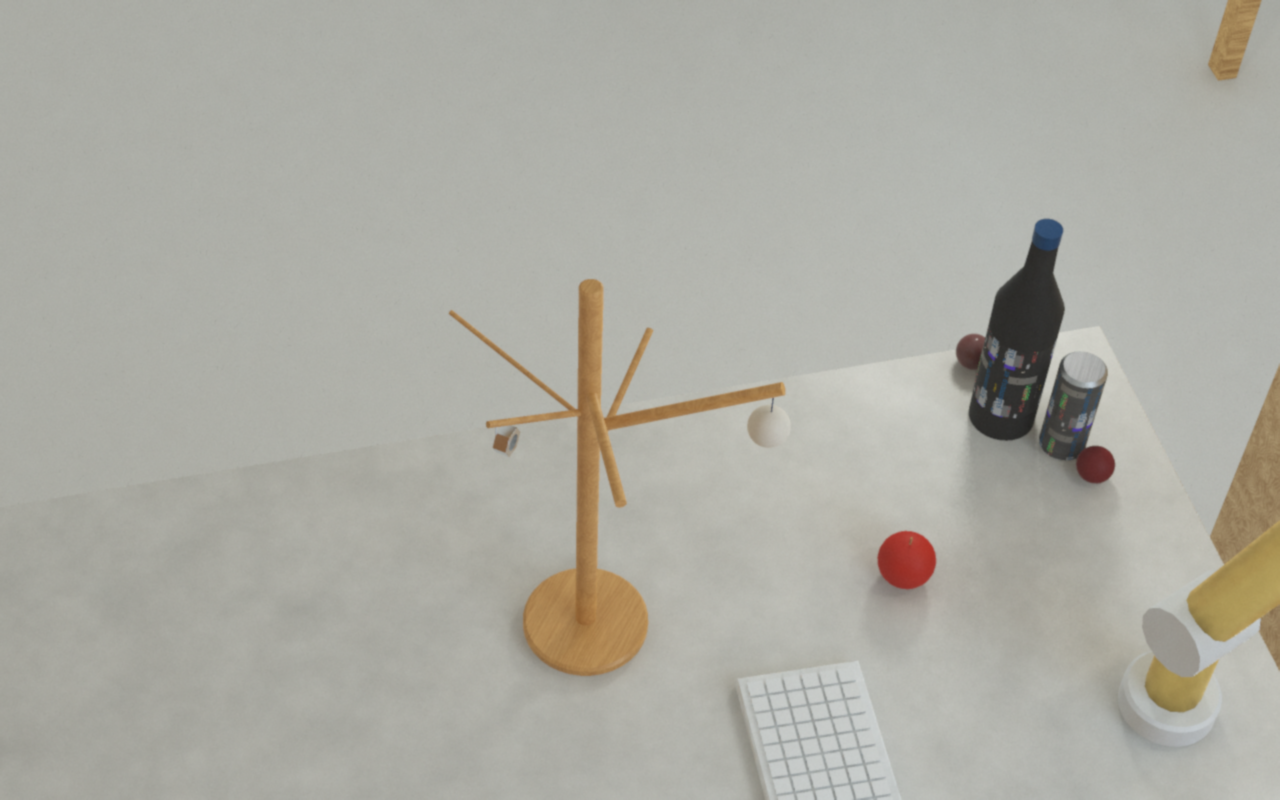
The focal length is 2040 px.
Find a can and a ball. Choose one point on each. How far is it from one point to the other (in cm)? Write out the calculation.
Can: at (1073, 405), depth ~ 223.3 cm
Ball: at (970, 350), depth ~ 236.4 cm
Difference in the image plane ~ 11.1 cm
Depth difference = 236.4 - 223.3 = 13.1 cm
Distance = sqrt(difference in the image plane**2 + depth difference**2) = sqrt(11.1**2 + 13.1**2) = 17.2 cm
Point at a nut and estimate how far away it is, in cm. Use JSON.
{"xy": [506, 440], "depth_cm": 182.8}
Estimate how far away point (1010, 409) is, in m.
2.284
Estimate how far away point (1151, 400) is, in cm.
323.1
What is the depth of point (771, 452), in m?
2.304
